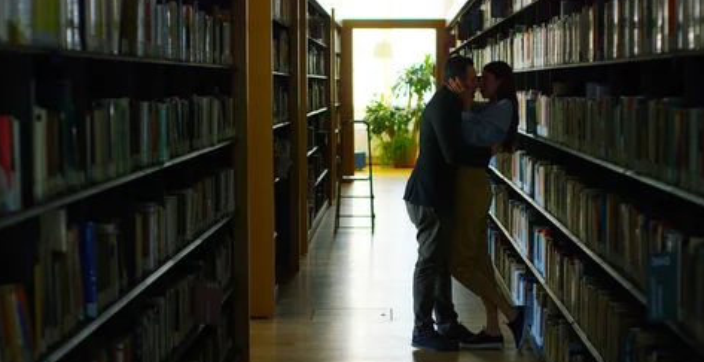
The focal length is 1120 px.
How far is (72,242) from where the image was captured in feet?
9.95

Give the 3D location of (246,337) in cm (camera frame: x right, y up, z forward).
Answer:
(-55, -81, 576)

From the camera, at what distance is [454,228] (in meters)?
6.01

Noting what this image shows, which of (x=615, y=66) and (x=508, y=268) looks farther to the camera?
(x=508, y=268)

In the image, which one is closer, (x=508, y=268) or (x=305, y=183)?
(x=508, y=268)

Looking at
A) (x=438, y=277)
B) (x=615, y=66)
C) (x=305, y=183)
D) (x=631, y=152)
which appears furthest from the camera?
(x=305, y=183)

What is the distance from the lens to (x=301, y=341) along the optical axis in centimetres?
633

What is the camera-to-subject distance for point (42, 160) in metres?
2.72

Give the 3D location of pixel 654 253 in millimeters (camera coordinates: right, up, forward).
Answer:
(802, -194, 2945)

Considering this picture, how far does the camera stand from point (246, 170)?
557 centimetres

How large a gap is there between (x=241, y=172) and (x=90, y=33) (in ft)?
8.05

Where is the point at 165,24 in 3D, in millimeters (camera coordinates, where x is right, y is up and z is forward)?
(-687, 577, 4143)

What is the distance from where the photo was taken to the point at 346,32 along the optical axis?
16.5 metres

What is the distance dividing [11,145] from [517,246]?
15.3ft

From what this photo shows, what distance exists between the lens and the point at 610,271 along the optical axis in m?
3.91

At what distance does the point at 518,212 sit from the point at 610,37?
2699mm

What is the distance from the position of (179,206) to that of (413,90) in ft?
44.3

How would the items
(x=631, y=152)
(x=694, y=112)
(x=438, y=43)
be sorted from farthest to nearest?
(x=438, y=43), (x=631, y=152), (x=694, y=112)

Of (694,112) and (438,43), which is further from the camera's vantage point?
(438,43)

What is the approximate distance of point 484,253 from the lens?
6100mm

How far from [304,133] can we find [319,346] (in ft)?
9.70

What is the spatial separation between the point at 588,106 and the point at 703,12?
1701 mm

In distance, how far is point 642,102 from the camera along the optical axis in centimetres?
361
